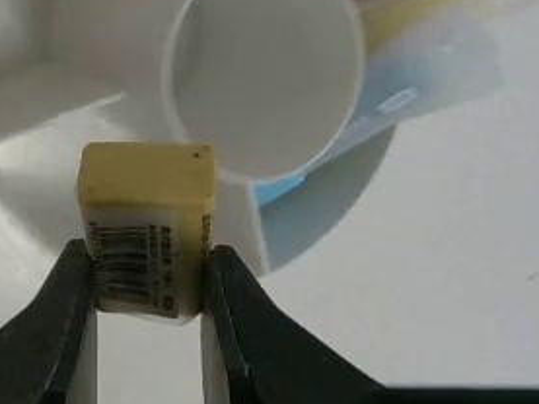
Q1. Can I get the width of the tan eraser block at <146, 201> (cm)? Round it. Leave out the unit.
A1. 2

Q2. Given the tan eraser block at <146, 201> and the yellow stick at <454, 6>, return the one farther from the camera.
A2. yellow stick

